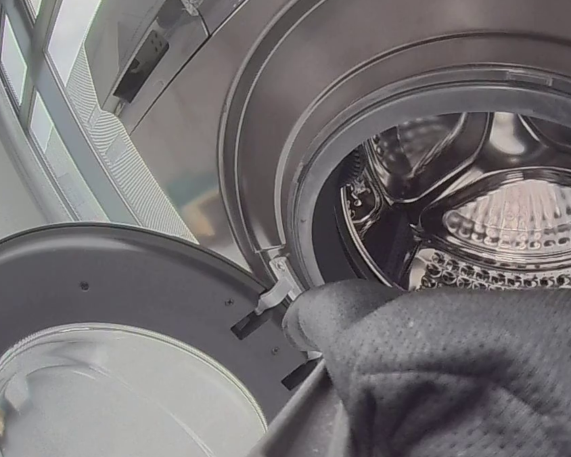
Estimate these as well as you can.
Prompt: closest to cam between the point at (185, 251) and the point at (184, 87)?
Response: The point at (184, 87)

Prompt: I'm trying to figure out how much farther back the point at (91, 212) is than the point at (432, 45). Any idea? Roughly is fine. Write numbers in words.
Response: Ninety-seven inches

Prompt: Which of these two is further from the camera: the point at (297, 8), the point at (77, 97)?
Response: The point at (77, 97)

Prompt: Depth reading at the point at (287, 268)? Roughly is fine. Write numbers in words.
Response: Fourteen inches

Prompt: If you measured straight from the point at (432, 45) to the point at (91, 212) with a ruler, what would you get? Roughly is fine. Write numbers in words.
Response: One hundred fourteen inches

